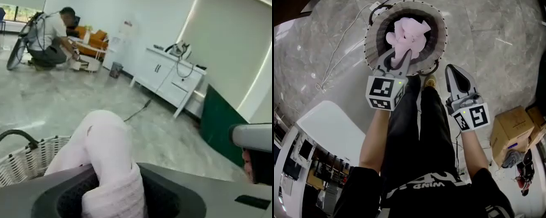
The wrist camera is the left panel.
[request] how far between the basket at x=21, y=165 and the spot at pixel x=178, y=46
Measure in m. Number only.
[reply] 2.12
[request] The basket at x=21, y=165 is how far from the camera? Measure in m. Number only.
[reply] 0.22
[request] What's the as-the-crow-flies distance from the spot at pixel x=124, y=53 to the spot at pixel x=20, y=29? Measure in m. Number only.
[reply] 3.72
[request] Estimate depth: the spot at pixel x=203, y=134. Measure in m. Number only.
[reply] 1.76
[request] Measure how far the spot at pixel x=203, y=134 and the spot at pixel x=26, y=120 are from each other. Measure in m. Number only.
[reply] 2.09
